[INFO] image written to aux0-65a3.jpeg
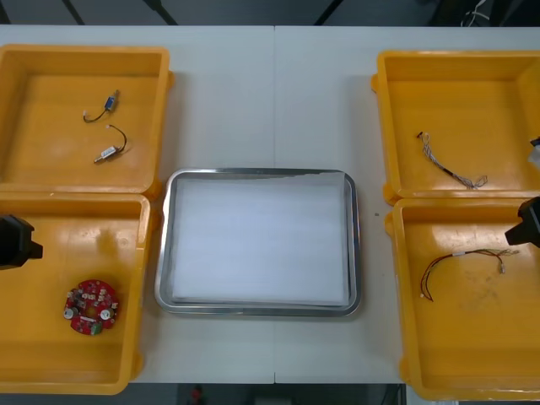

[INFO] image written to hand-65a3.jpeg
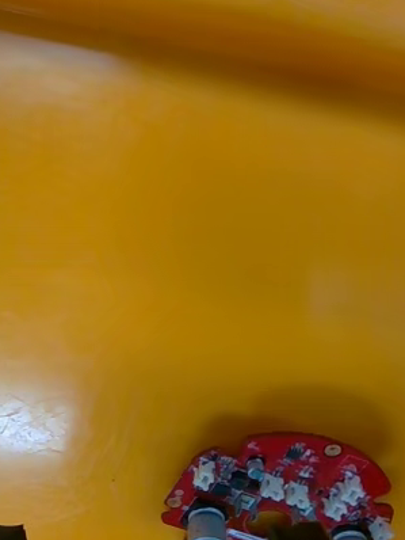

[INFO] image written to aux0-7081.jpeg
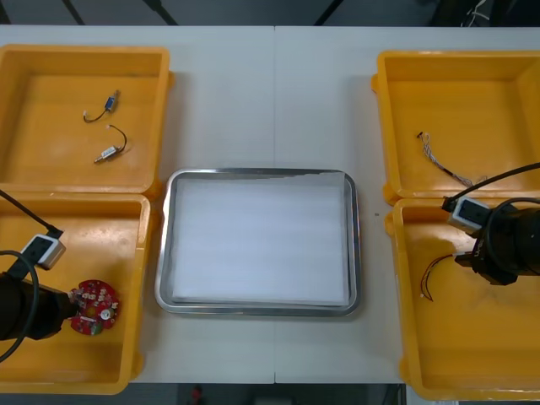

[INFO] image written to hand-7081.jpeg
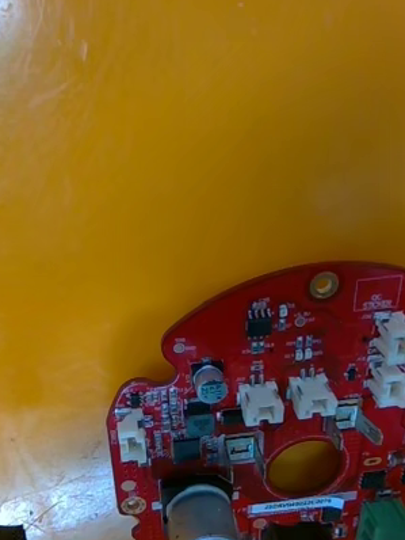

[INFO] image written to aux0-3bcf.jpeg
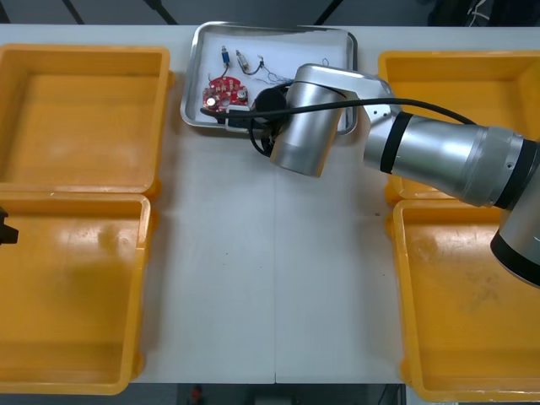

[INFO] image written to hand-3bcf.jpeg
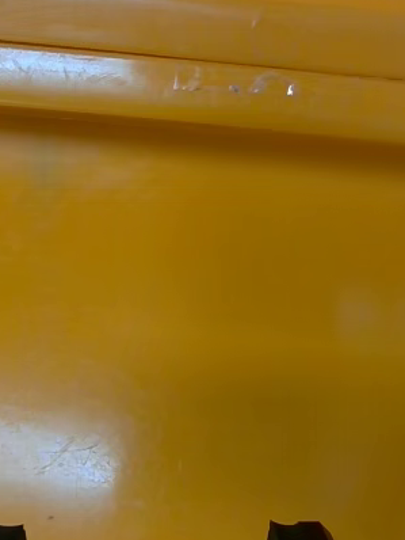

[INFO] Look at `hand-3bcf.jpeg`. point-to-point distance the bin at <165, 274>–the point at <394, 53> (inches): 4.6
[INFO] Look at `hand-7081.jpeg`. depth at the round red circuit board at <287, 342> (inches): 4.4
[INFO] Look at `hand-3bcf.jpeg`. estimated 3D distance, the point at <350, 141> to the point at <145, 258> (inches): 3.7
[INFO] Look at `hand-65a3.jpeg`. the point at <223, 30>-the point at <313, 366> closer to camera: point at <223, 30>
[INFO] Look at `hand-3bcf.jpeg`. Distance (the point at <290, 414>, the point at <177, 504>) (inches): 2.8
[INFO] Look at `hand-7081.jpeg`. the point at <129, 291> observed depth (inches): 4.6
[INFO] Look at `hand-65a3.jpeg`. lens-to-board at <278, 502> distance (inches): 8.6
